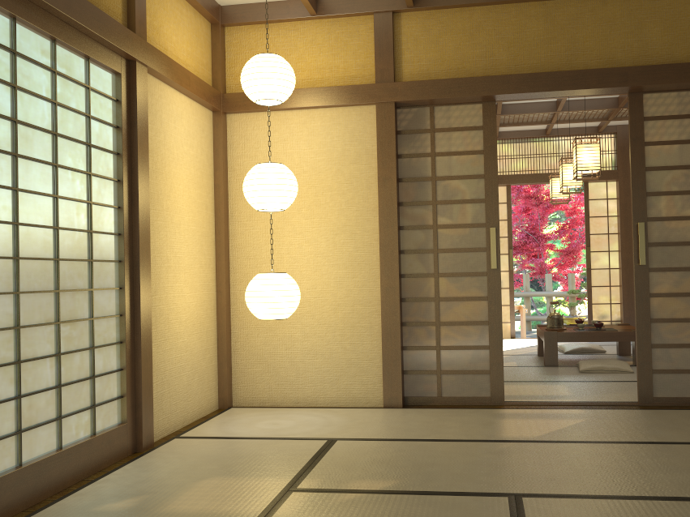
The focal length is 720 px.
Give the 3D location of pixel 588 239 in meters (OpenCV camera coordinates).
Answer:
(3.50, -0.27, 10.23)

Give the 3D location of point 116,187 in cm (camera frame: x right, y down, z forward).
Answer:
(-127, -39, 403)

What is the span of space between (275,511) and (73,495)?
3.25ft

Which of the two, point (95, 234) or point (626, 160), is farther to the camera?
point (626, 160)

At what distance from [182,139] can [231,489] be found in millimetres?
2516

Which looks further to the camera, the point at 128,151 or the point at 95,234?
the point at 128,151

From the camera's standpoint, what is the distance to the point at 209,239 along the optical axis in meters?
5.32

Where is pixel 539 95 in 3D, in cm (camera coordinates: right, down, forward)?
(140, -117, 512)

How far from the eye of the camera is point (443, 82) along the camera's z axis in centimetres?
516

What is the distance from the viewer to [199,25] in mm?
5249

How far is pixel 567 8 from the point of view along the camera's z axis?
5070 mm

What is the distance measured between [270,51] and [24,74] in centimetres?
250

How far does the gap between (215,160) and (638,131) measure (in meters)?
3.10

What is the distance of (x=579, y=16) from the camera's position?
16.6 feet

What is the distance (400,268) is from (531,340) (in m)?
5.19

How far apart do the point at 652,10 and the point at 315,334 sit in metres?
3.32

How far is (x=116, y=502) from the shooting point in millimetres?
3145

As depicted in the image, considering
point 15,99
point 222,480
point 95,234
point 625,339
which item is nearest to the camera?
point 15,99

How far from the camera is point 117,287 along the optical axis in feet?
13.1

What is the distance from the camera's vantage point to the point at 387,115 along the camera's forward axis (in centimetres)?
525

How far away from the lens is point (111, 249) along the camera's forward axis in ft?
13.0

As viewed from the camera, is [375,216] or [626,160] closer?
[375,216]

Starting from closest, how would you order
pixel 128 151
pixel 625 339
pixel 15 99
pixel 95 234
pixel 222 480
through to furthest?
pixel 15 99, pixel 222 480, pixel 95 234, pixel 128 151, pixel 625 339
